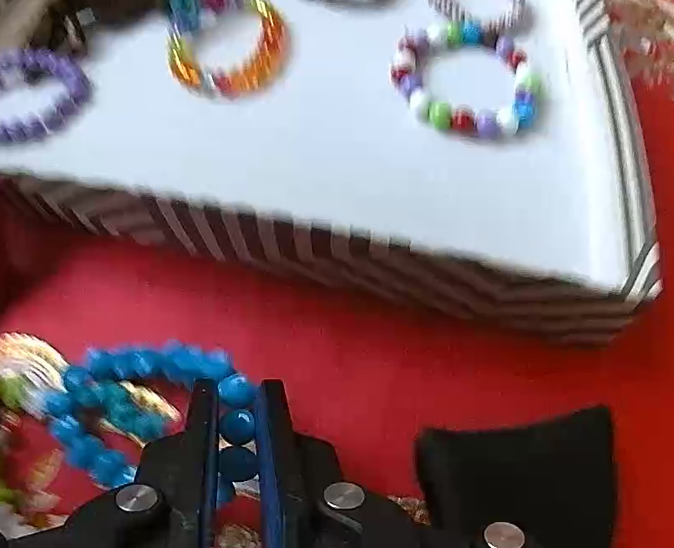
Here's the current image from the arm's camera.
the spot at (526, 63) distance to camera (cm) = 20.6
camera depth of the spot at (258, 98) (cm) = 20.6
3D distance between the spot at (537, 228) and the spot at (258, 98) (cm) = 12.3
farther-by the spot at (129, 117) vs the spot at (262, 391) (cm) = 9.0
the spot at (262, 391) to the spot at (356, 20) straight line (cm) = 19.1
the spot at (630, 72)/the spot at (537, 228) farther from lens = spot at (630, 72)
